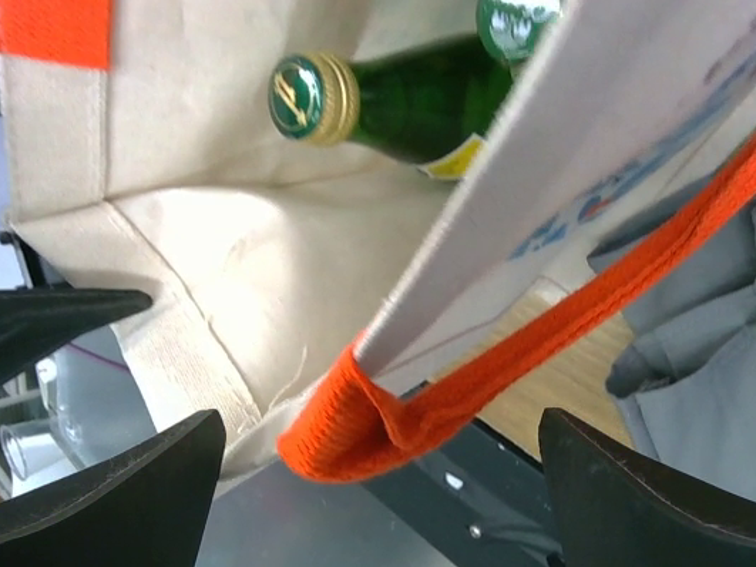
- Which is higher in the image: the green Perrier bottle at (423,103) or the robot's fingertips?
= the green Perrier bottle at (423,103)
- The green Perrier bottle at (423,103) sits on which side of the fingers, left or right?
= right
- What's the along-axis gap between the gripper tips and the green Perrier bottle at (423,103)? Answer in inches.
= 4.7
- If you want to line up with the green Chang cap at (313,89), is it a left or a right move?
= left
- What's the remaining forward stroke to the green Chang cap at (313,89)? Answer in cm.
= 8.9
